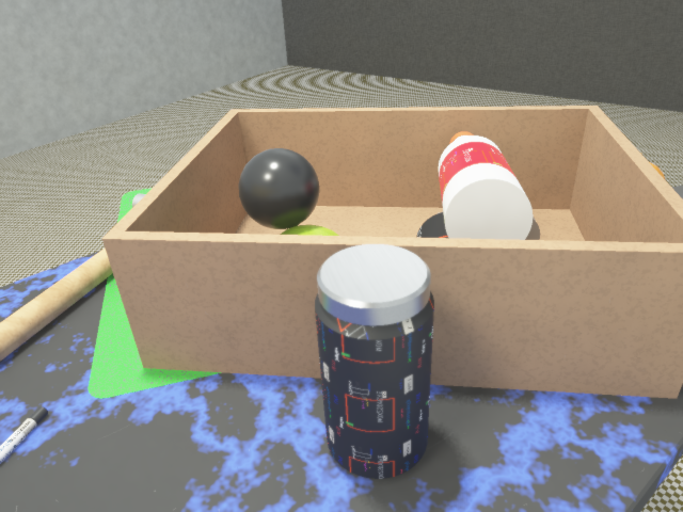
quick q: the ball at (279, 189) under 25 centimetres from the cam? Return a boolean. false
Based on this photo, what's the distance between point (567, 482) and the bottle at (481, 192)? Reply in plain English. Straight line: 19.1 centimetres.
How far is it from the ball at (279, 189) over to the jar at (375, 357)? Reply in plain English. ~18.3 centimetres
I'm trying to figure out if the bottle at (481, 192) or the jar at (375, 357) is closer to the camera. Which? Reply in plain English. The jar is in front.
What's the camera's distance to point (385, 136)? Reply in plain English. Estimated at 61.1 centimetres.
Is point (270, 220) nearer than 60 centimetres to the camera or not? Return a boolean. true
